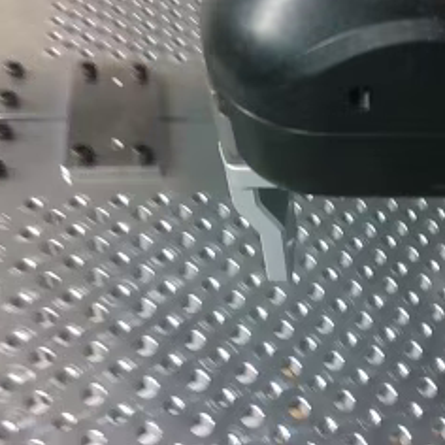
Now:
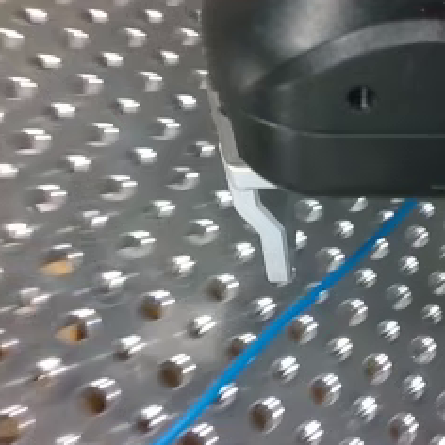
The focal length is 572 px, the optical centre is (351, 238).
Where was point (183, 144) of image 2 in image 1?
out of view
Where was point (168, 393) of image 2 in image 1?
out of view
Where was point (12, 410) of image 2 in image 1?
out of view
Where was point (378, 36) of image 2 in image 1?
moved
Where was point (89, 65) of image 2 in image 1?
out of view
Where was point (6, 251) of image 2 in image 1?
out of view
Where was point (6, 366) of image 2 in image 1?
out of view
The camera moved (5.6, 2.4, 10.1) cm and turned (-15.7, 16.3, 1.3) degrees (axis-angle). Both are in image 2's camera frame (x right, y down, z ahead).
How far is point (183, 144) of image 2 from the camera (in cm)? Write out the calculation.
Match in image 1: out of view, so can't triangulate
Estimated depth: about 19.5 cm
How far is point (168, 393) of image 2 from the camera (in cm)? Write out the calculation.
Match in image 1: out of view, so can't triangulate
Estimated depth: about 15.6 cm
